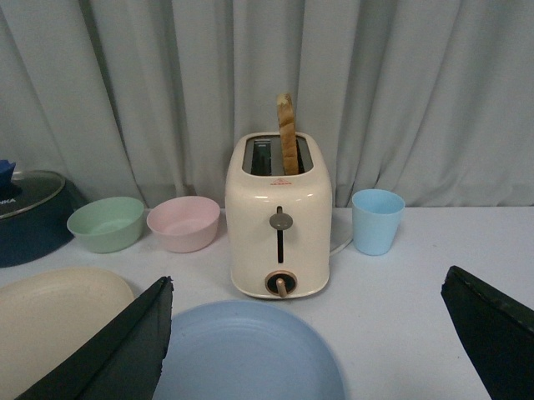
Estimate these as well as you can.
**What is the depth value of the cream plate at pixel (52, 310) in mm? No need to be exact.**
Somewhere near 419 millimeters.

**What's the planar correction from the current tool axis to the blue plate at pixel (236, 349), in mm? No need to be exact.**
To line the gripper up with the blue plate at pixel (236, 349) in its own frame, it should move 43 millimeters left and 252 millimeters down.

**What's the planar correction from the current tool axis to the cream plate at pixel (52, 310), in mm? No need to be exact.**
The gripper should go 282 millimeters left and 257 millimeters down.

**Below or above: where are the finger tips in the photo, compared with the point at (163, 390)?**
In the photo, the finger tips are above the point at (163, 390).

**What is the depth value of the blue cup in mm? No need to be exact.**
Somewhere near 464 millimeters.

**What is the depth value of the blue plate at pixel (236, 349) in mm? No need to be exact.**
Somewhere near 364 millimeters.

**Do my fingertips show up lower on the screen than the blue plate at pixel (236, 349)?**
No.

